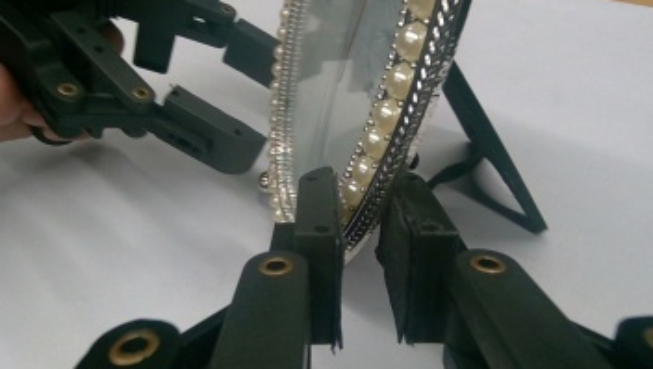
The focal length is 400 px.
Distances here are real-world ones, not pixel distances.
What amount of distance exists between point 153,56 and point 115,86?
6.5 centimetres

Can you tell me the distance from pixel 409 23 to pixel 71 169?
0.765ft

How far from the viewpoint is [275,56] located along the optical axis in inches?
7.07

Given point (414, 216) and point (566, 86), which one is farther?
point (566, 86)

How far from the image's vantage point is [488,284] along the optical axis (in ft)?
0.217

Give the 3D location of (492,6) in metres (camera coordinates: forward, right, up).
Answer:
(0.322, 0.134, 0.144)

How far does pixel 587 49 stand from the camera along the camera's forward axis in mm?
268

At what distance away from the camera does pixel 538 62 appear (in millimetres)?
264

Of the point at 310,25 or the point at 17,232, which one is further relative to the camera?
the point at 17,232

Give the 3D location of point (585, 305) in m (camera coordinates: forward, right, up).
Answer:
(0.153, 0.098, -0.046)

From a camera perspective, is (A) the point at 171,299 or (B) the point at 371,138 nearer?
(B) the point at 371,138

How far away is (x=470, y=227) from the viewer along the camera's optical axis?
18.1 cm

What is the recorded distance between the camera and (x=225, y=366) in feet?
0.170

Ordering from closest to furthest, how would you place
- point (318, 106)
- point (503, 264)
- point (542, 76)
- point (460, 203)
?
point (503, 264), point (318, 106), point (460, 203), point (542, 76)

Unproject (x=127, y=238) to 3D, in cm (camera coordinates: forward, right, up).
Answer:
(19.9, -9.9, -2.7)

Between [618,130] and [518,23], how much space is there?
127 millimetres

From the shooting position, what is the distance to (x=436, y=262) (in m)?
0.078

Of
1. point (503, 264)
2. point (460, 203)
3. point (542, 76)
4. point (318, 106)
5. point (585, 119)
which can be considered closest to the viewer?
point (503, 264)

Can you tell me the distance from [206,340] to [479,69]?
0.253 m

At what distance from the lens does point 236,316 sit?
6.1 cm

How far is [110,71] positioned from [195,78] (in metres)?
0.155

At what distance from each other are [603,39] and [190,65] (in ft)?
0.979

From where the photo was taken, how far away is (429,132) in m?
0.227
